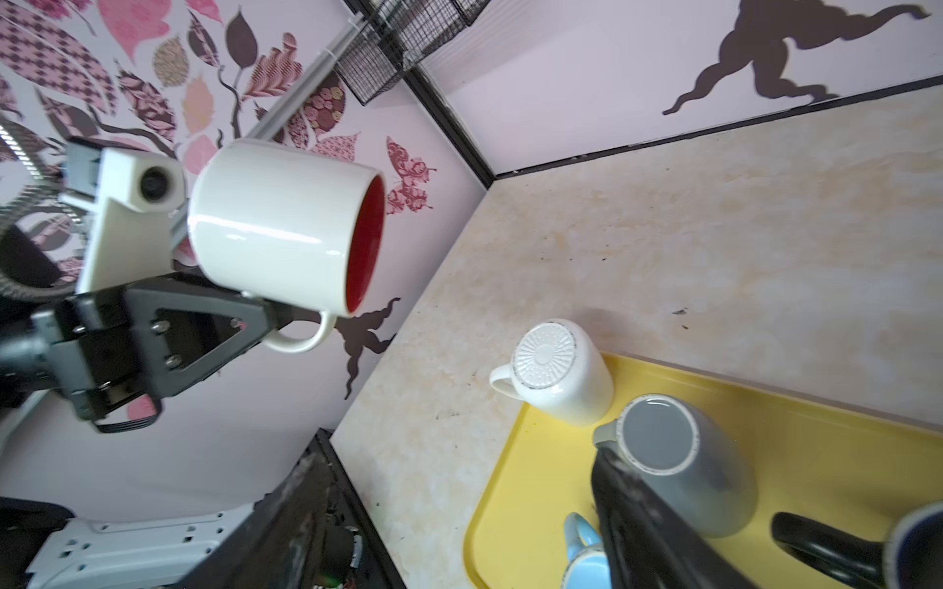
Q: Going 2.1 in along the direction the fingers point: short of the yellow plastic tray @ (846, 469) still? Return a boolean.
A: True
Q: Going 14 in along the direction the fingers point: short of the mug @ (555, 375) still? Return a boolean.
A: False
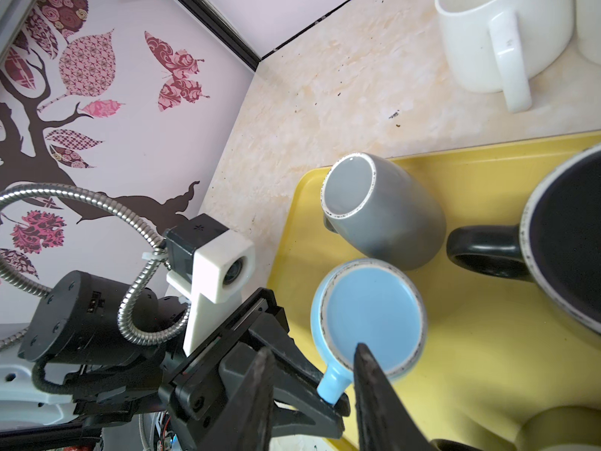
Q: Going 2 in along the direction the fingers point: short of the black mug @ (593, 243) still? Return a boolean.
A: False
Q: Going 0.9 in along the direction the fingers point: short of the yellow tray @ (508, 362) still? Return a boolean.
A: True
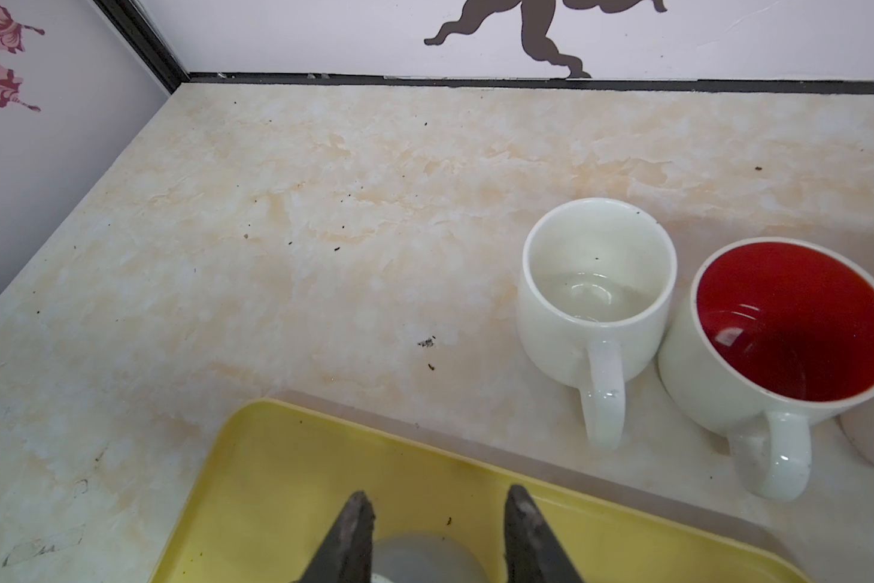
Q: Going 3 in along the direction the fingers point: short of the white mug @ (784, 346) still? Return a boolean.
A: True
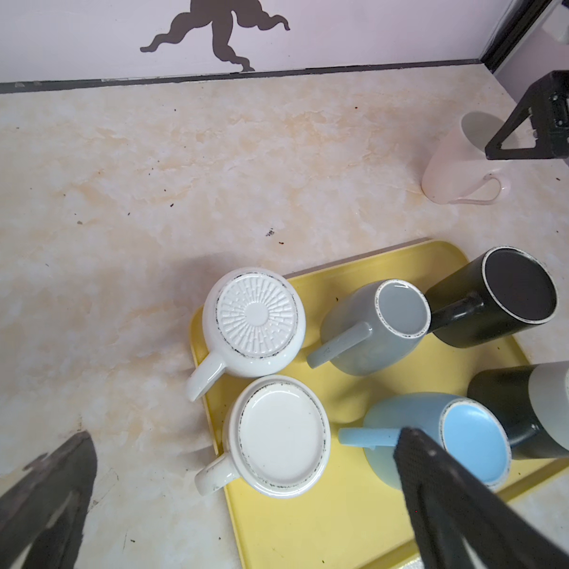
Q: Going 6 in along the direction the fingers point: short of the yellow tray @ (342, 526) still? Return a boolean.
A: False
